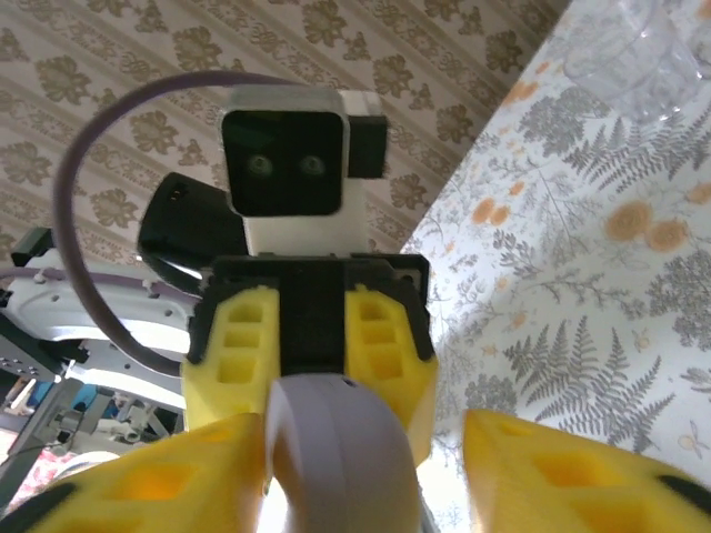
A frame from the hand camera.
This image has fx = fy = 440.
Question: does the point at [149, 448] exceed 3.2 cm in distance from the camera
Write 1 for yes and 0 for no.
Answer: 1

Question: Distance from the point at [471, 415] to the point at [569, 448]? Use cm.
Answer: roughly 2.0 cm

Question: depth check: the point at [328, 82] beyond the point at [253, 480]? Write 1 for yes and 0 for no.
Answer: 1

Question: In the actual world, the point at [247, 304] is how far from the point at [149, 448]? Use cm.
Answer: roughly 7.3 cm

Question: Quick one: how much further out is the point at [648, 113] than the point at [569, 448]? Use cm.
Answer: roughly 32.7 cm

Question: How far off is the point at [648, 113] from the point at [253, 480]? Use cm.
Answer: roughly 46.5 cm

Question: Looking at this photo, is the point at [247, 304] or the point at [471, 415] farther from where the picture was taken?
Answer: the point at [247, 304]

